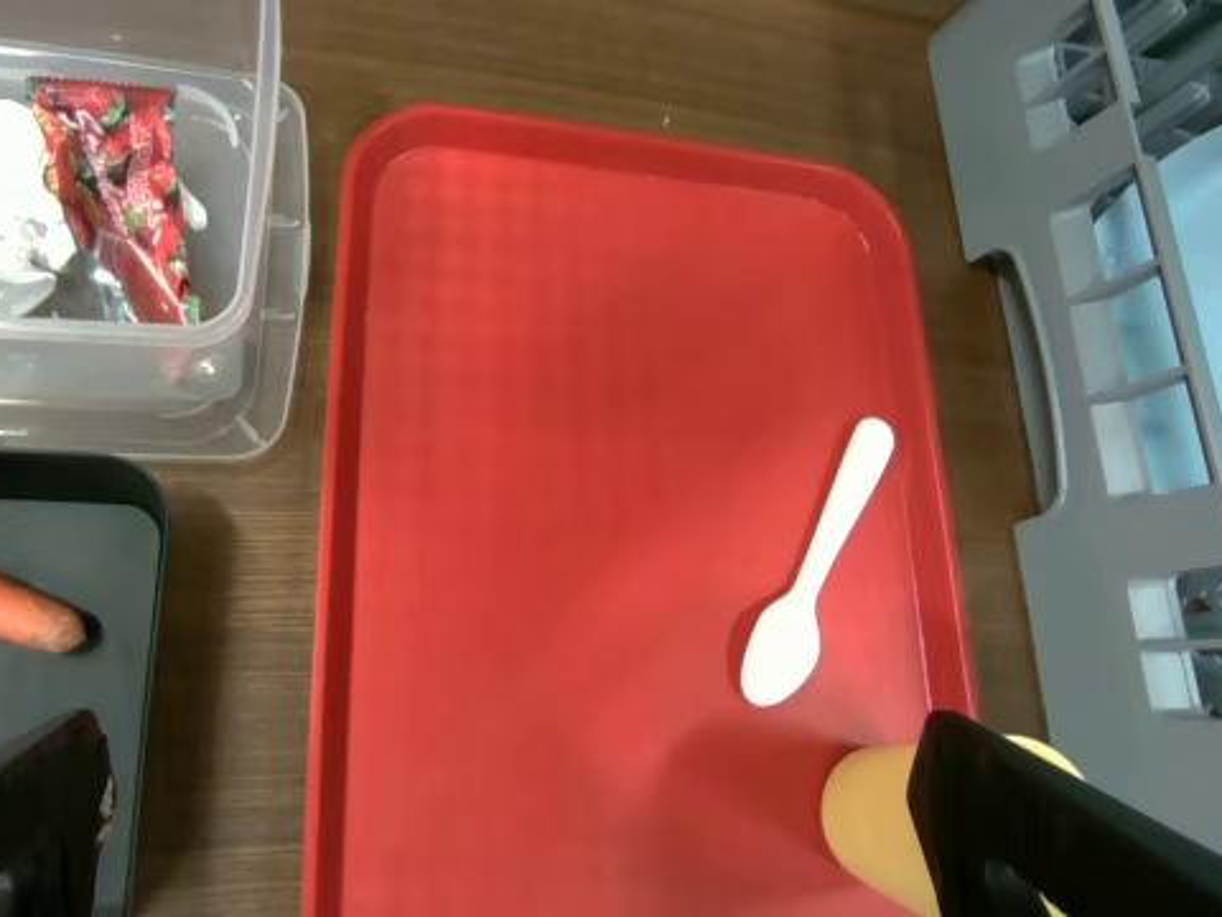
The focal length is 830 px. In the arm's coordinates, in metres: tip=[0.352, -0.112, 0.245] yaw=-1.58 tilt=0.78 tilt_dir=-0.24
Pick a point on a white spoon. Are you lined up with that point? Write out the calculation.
White spoon: at (785, 640)
Where the gripper would land if it went straight down: (375, 725)
Gap right in the picture ≈ 0.182 m
Gap up in the picture ≈ 0.038 m
Picture right, in the arm's axes = (cos(yaw), sin(yaw)) = (cos(-1.58), sin(-1.58)) = (-0.009, -1.000)
Picture up, in the arm's axes = (-sin(yaw), cos(yaw)) = (1.000, -0.009)
Move = gap right × picture right + gap up × picture up = 0.182 × (-0.009, -1.000) + 0.038 × (1.000, -0.009) = (0.036, -0.182) m
Goal = tip + move = (0.352, -0.112) + (0.036, -0.182) = (0.388, -0.294) m
Distance to move = √(0.036² + (-0.182)²) = 0.186 m
Lined up (within 0.02 m)? 0.186 ≥ 0.02, so no
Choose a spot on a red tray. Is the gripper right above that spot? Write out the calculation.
Red tray: at (627, 301)
Where the gripper would land if it went straight down: (375, 725)
Gap right in the picture ≈ 0.112 m
Gap up in the picture ≈ 0.200 m
Picture right, in the arm's axes = (cos(yaw), sin(yaw)) = (cos(-1.58), sin(-1.58)) = (-0.009, -1.000)
Picture up, in the arm's axes = (-sin(yaw), cos(yaw)) = (1.000, -0.009)
Move = gap right × picture right + gap up × picture up = 0.112 × (-0.009, -1.000) + 0.200 × (1.000, -0.009) = (0.199, -0.114) m
Goal = tip + move = (0.352, -0.112) + (0.199, -0.114) = (0.551, -0.226) m
Distance to move = √(0.199² + (-0.114)²) = 0.229 m
Lined up (within 0.02 m)? 0.229 ≥ 0.02, so no
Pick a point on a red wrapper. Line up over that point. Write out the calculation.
Red wrapper: at (105, 123)
Where the gripper would land if it went straight down: (375, 725)
Gap right in the picture ≈ -0.124 m
Gap up in the picture ≈ 0.232 m
Picture right, in the arm's axes = (cos(yaw), sin(yaw)) = (cos(-1.58), sin(-1.58)) = (-0.009, -1.000)
Picture up, in the arm's axes = (-sin(yaw), cos(yaw)) = (1.000, -0.009)
Move = gap right × picture right + gap up × picture up = -0.124 × (-0.009, -1.000) + 0.232 × (1.000, -0.009) = (0.233, 0.122) m
Goal = tip + move = (0.352, -0.112) + (0.233, 0.122) = (0.585, 0.010) m
Distance to move = √(0.233² + 0.122²) = 0.263 m
Lined up before the move (within 0.02 m)? 0.263 ≥ 0.02, so no
